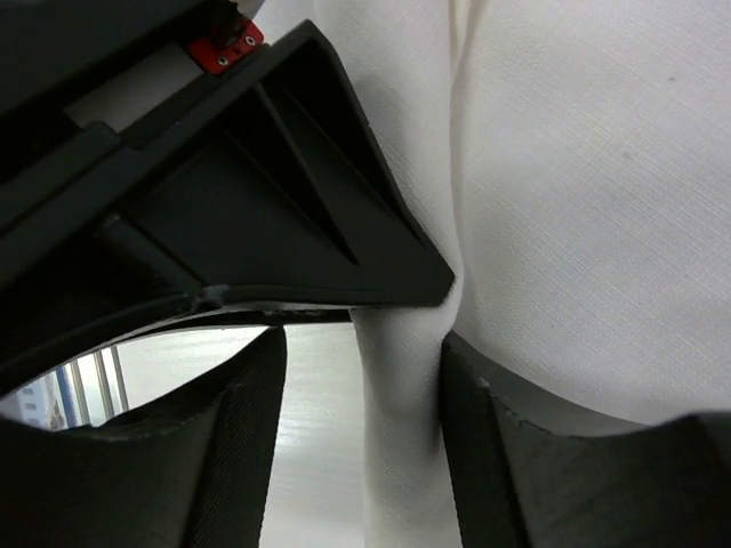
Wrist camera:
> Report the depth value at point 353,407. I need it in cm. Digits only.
17.7
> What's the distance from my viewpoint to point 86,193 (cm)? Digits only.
6.3
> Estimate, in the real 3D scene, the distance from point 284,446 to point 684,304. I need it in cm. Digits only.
16.1
